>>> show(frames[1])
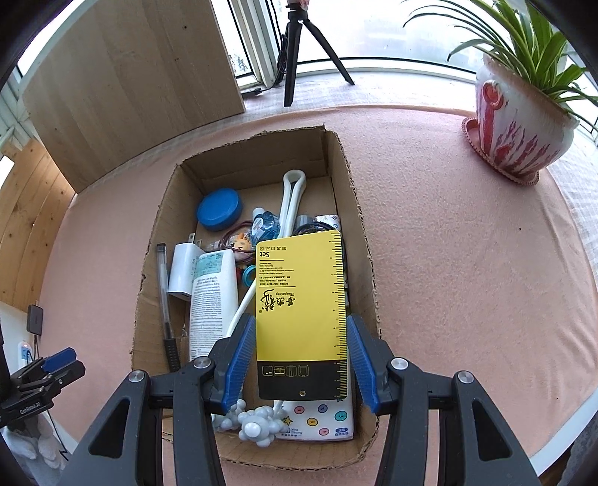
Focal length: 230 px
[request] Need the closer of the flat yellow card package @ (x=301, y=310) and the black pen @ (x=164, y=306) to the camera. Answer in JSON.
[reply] {"result": "flat yellow card package"}
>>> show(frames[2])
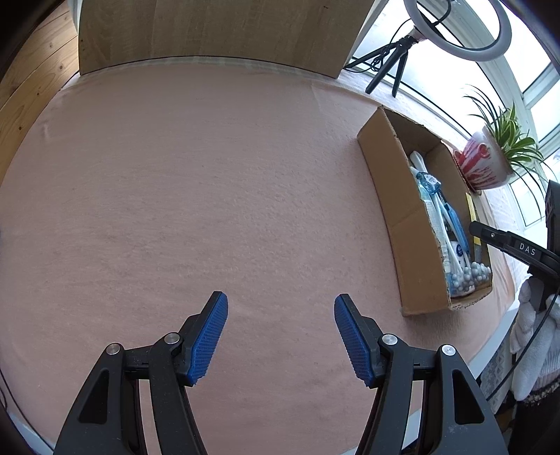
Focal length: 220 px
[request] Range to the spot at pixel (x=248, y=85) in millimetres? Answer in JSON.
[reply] {"result_mm": 263}
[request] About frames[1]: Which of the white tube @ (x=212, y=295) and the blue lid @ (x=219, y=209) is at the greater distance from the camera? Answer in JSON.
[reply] {"result": "blue lid"}
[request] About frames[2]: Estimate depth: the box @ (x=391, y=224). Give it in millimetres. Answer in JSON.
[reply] {"result_mm": 228}
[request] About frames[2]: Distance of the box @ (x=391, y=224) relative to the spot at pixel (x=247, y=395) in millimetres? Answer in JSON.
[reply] {"result_mm": 229}
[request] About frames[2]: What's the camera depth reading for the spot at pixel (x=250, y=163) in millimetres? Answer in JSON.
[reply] {"result_mm": 211}
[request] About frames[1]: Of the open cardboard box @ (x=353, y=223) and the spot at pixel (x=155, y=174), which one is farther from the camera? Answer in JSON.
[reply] {"result": "spot at pixel (x=155, y=174)"}
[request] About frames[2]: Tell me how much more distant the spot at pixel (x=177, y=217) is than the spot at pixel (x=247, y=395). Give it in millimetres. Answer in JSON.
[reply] {"result_mm": 34}
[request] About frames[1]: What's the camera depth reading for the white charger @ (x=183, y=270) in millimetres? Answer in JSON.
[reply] {"result_mm": 186}
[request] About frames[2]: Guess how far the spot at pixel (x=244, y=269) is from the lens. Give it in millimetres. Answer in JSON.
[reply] {"result_mm": 174}
